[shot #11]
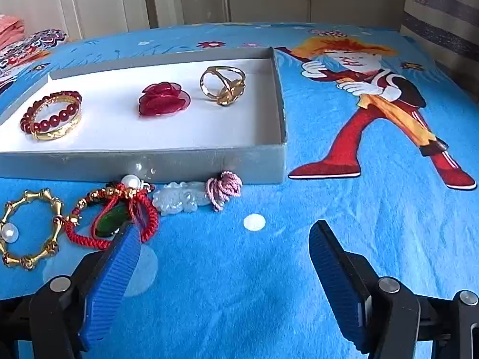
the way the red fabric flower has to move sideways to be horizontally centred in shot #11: right.
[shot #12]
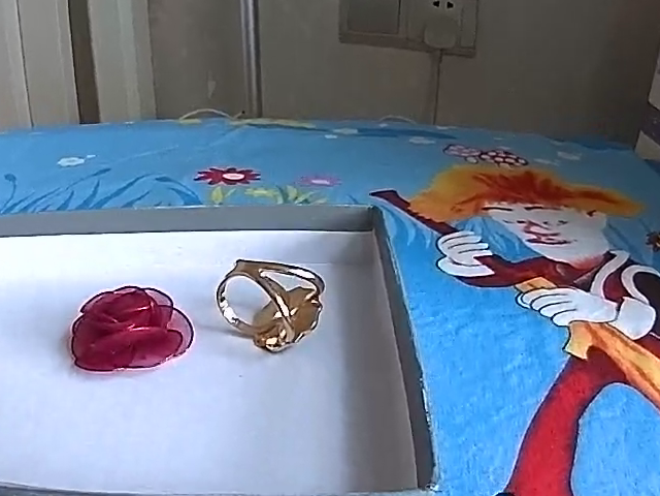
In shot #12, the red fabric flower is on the left.
